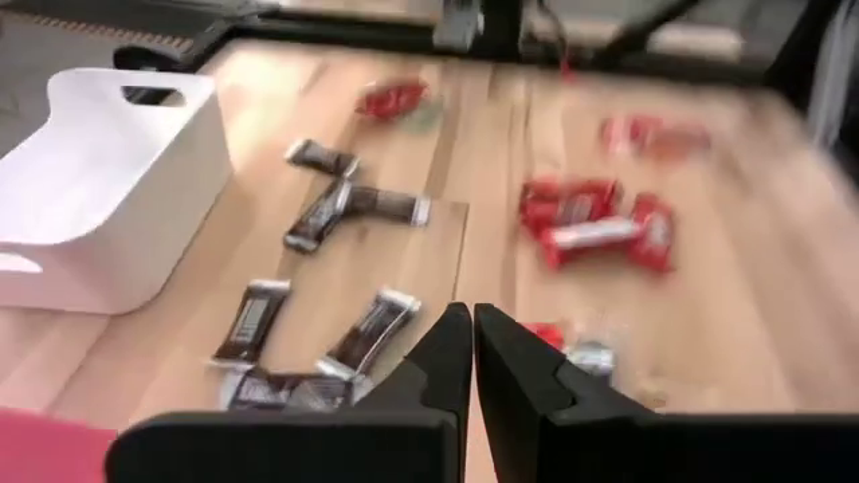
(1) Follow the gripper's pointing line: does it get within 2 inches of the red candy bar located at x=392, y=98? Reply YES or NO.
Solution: NO
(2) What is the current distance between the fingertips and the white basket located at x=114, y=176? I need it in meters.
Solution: 0.413 meters in a straight line.
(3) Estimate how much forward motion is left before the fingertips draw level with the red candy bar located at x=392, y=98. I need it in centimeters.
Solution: Around 40.1 centimeters to go.
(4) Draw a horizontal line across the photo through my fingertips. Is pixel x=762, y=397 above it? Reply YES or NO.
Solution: NO.
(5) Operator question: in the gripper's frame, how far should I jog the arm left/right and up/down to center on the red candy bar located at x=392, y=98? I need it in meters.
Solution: Go 0.056 meters left and 0.045 meters up.
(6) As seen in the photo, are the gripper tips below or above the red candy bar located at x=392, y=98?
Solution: In the photo, the gripper tips are below the red candy bar located at x=392, y=98.
